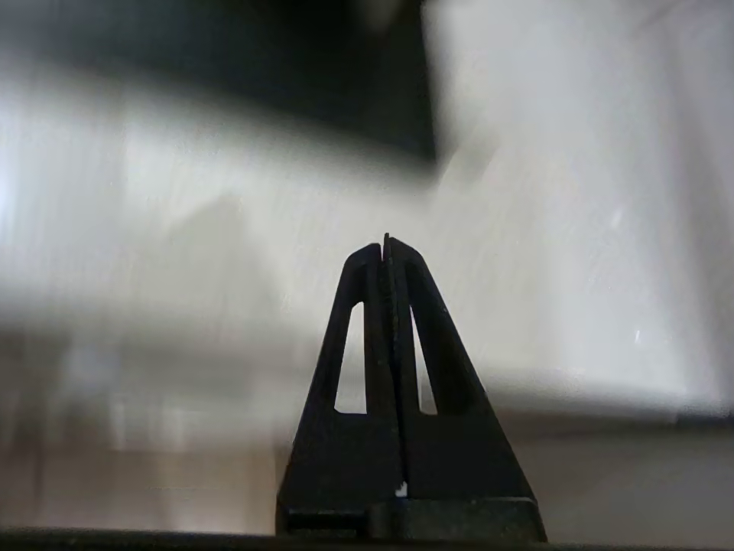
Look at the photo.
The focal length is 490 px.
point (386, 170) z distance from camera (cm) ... 26.7
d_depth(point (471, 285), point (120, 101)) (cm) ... 8.1
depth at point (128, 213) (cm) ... 19.1
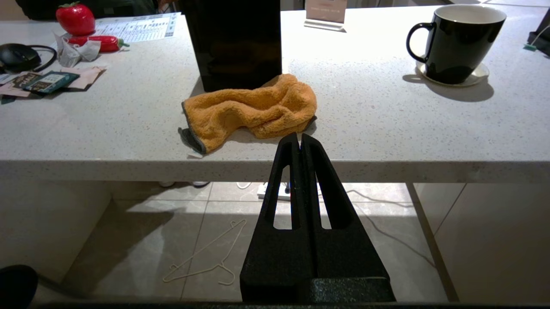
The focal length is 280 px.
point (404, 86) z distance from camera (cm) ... 44.7
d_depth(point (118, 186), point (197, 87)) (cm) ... 91.3
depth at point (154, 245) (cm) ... 116.4
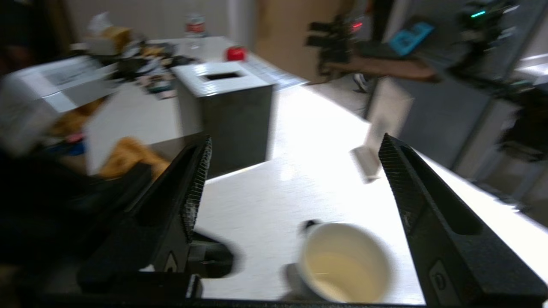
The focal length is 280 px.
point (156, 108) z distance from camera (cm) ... 71.6
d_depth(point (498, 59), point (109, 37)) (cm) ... 33.3
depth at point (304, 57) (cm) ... 305.1
